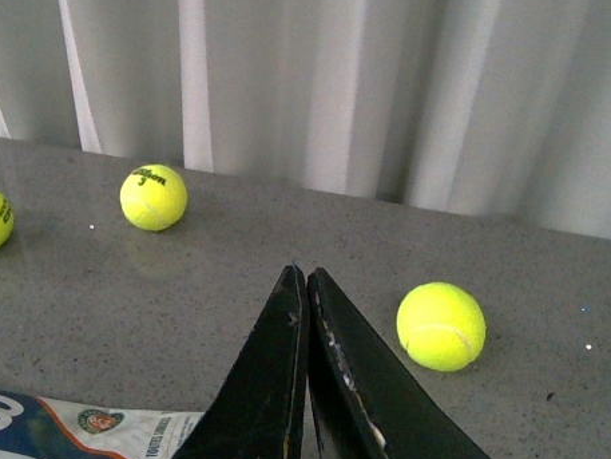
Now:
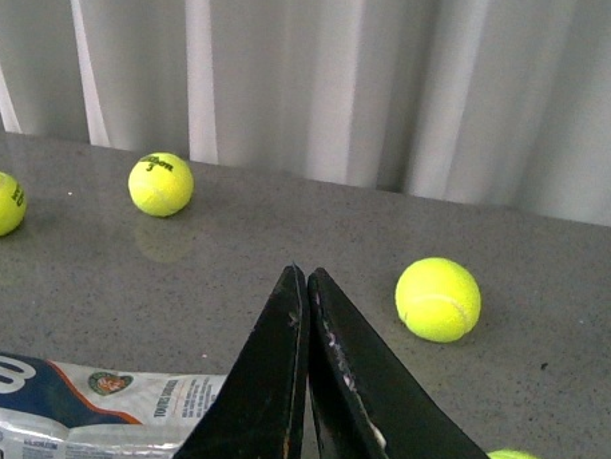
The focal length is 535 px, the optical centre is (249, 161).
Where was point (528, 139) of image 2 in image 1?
[534, 150]
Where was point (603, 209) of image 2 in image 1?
[610, 222]
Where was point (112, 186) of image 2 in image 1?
[104, 197]
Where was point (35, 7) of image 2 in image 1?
[22, 8]
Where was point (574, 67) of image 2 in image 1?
[584, 77]
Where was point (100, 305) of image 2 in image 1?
[90, 330]
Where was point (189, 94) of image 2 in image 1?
[183, 100]
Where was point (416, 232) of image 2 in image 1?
[417, 247]
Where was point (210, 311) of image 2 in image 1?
[204, 335]
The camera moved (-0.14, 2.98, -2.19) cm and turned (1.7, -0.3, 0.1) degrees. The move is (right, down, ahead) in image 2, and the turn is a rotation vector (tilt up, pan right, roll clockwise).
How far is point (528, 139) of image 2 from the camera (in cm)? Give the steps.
Match in image 1: (534, 150)
Lens distortion: small
Without the rotation = (534, 150) rotated by (-1.7, 0.3, -0.1) degrees = (538, 165)
Disparity in y = 165 - 139 = 26 px
Pixels from centre = 165 - 161 = 4 px
Depth = (focal length × move down - pixels from centre × move ahead) / disparity = (535 × 2.98 - 4 × (-2.19)) / 26 = (1594.3 - (-8.76)) / 26 = 1603.06 / 26 = 61.7 cm
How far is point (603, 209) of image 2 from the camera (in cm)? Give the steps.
Match in image 1: (610, 222)
Lens distortion: small
Without the rotation = (610, 222) rotated by (-1.7, 0.3, -0.1) degrees = (616, 238)
Disparity in y = 238 - 209 = 29 px
Pixels from centre = 238 - 161 = 77 px
Depth = (focal length × move down - pixels from centre × move ahead) / disparity = (535 × 2.98 - 77 × (-2.19)) / 29 = (1594.3 - (-168.63)) / 29 = 1762.93 / 29 = 60.8 cm
